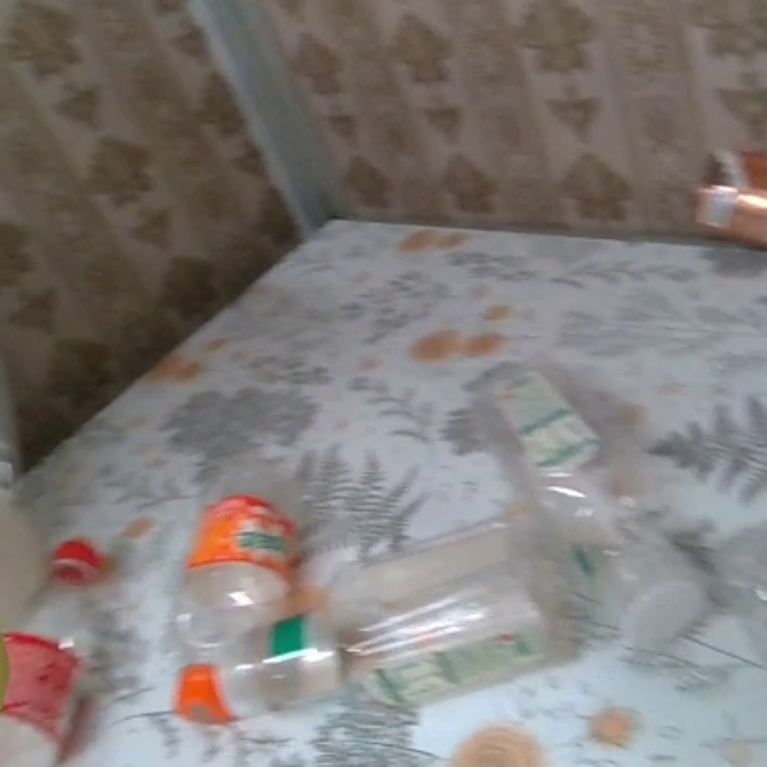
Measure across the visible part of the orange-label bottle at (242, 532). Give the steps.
Real span ≈ 5.3 cm
Opposite edges: (198, 530), (293, 536)
Span in pixels = √((293 − 198)² + (536 − 530)²) = 95 px
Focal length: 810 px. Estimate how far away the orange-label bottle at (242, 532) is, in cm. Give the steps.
Depth = focal length × real span ÷ span in pixels = 810 × 5.3 ÷ 95 = 45.2 cm
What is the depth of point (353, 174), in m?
0.882
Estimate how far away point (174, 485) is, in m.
0.593
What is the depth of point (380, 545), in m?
0.469
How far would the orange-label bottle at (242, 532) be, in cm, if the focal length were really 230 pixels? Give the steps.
Depth = focal length × real span ÷ span in pixels = 230 × 5.3 ÷ 95 = 12.8 cm
